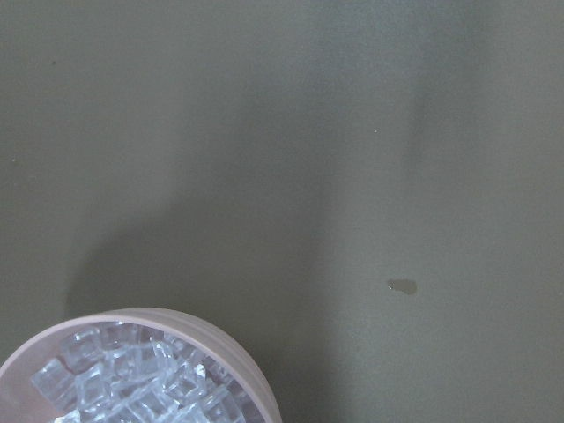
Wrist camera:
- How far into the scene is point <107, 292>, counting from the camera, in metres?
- 0.341 metres
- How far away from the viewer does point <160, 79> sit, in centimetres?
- 31.9 centimetres
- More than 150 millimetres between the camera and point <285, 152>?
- Yes
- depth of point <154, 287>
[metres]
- 0.335 metres
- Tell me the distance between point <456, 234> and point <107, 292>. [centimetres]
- 28.3 centimetres
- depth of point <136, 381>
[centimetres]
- 28.0 centimetres
